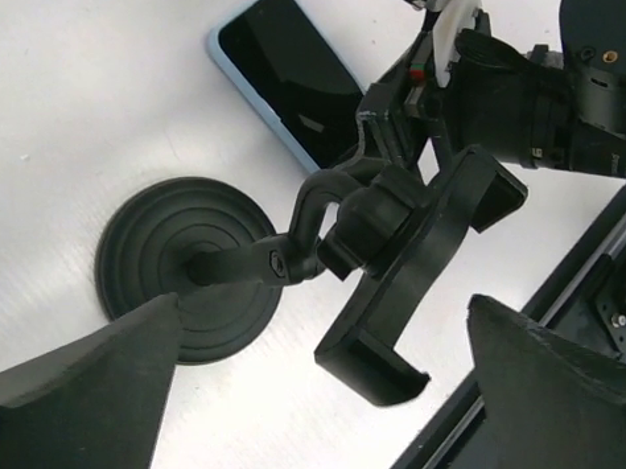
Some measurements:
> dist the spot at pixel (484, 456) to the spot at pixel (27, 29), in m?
0.435 m
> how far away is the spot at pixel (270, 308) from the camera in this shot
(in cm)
33.0 cm
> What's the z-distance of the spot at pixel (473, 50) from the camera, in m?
0.250 m
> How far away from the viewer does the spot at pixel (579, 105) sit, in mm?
204 mm
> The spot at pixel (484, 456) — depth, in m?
0.413 m
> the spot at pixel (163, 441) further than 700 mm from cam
No
